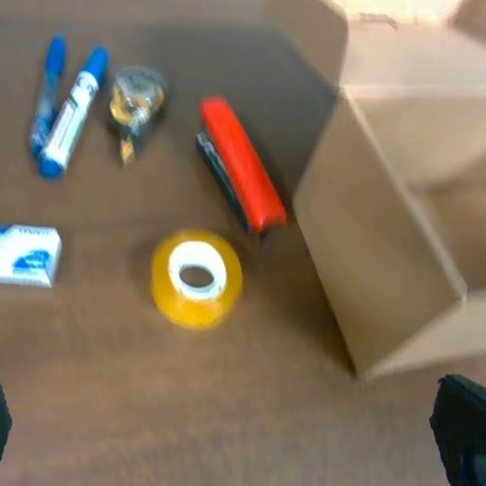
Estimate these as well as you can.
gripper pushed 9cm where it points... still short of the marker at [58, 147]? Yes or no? yes
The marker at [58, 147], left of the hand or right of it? left
